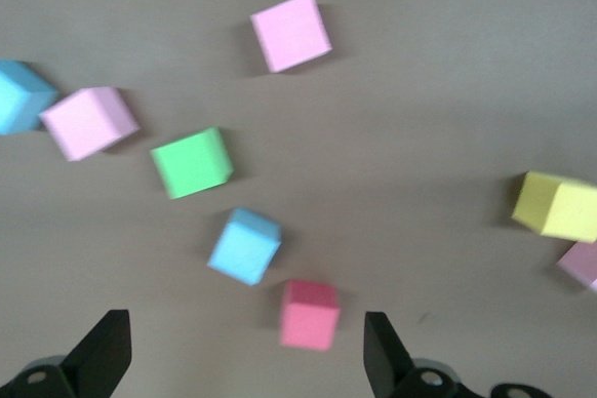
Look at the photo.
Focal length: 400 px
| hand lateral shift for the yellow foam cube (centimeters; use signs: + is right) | 32.9 |
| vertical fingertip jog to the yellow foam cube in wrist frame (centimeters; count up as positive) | 1.4 |
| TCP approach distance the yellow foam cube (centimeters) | 27.9 |
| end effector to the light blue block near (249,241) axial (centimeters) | 29.5 |
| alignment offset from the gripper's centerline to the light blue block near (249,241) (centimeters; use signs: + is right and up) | (-1.6, -3.1) |
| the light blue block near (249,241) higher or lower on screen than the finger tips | higher |
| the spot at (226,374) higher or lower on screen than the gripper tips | lower |
